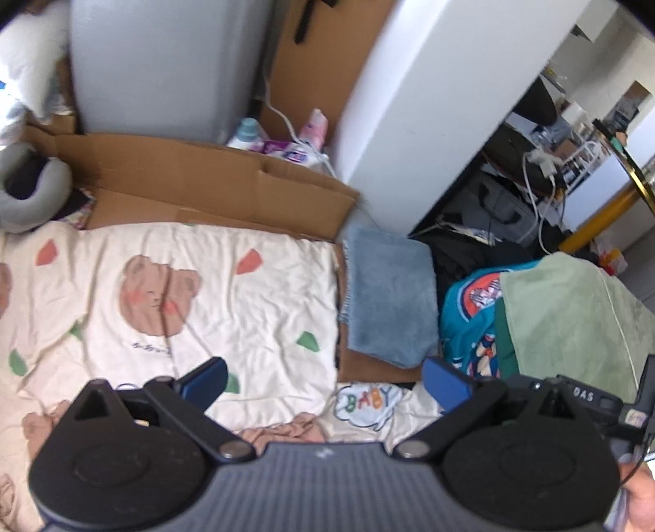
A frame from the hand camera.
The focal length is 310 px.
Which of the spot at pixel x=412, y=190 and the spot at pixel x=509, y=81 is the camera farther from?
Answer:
spot at pixel x=412, y=190
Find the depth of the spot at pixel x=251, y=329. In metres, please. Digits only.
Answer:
0.613
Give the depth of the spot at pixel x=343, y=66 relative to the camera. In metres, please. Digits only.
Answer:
0.615
